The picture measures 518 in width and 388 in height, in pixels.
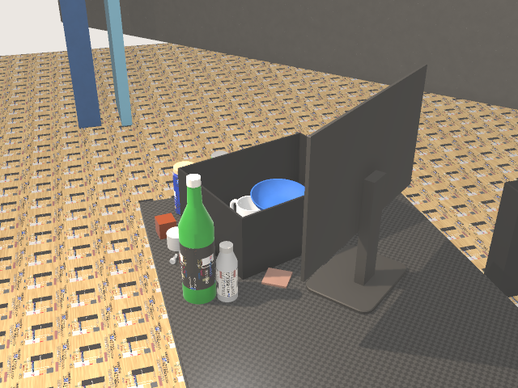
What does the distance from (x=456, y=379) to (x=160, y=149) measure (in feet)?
9.63

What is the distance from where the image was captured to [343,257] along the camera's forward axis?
151.6 centimetres

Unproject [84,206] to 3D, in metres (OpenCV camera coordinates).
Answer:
(-0.919, 0.066, 3.250)

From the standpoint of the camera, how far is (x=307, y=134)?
4072 mm

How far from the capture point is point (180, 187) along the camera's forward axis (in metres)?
1.60

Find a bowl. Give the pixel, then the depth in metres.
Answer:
(275, 192), 1.606 metres

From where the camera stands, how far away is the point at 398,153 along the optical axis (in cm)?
142.4

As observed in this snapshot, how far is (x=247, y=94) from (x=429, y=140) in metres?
1.46

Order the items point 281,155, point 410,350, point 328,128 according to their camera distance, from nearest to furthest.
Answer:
point 328,128 → point 410,350 → point 281,155

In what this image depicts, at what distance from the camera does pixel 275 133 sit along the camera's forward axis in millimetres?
4081

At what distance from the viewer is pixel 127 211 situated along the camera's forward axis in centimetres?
320.9

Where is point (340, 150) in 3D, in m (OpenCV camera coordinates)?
(0.154, -0.082, 1.164)

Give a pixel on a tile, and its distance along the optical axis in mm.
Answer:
[277,277], 1451 mm

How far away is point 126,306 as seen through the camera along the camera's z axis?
254.5 centimetres

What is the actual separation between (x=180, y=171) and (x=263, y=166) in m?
0.28

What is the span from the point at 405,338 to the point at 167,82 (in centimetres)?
399.7

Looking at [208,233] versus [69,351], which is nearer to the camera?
[208,233]

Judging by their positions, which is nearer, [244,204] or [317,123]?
[244,204]

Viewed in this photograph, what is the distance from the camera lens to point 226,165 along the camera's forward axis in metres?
1.67
